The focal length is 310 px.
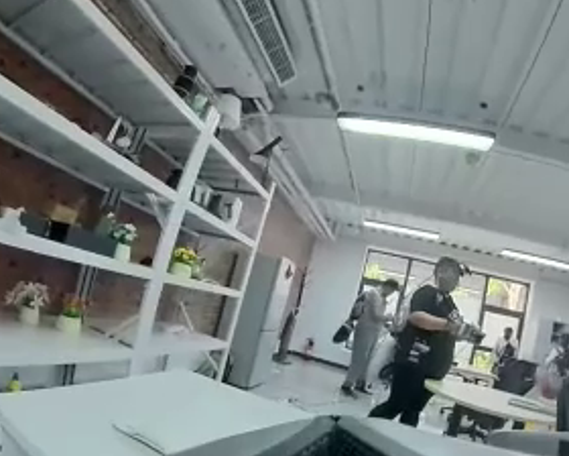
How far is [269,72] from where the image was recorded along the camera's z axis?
2376 millimetres

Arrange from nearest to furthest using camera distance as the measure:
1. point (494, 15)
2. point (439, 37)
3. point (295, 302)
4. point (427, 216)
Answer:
point (494, 15) → point (439, 37) → point (427, 216) → point (295, 302)

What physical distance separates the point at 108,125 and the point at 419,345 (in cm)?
261.0

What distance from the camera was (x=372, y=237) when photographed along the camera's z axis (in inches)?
215.82

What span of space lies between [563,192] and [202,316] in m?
4.28

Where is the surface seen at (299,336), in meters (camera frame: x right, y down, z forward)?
(0.251, 1.983, 5.360)

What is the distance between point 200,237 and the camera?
2.90 meters

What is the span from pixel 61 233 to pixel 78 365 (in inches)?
44.94

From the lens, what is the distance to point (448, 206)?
4087 mm

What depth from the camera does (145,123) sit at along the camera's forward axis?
1917 millimetres

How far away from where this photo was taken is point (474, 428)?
2.48m

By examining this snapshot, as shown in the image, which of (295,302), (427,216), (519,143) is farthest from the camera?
(295,302)

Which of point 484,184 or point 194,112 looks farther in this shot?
point 484,184

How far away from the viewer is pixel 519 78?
68.35 inches

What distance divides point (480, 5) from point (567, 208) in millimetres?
2919

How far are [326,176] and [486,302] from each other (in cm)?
350.8

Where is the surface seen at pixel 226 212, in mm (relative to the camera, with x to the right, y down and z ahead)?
(-417, -113, 2230)

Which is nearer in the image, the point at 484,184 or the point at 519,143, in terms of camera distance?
the point at 519,143

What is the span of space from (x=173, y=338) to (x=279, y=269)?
1.62 metres

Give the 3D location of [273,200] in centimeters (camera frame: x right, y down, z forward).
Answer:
(-16.3, -39.7, 444.8)

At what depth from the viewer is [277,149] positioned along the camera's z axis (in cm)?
324.0

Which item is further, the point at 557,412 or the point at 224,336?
the point at 224,336

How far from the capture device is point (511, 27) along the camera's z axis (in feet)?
4.78
